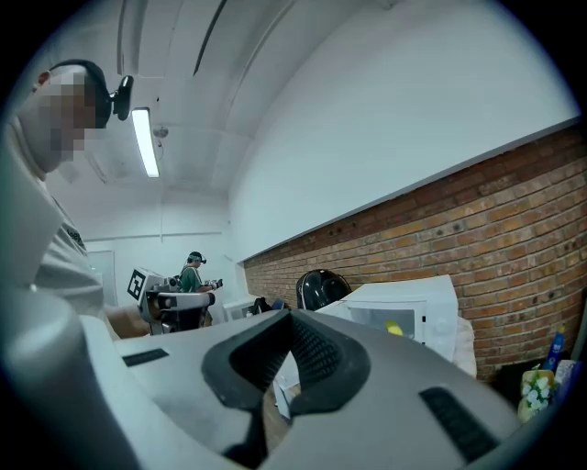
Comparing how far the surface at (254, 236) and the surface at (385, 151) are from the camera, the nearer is the surface at (385, 151).
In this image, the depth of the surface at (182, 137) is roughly 1.40m.
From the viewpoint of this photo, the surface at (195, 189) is 2.62m away.
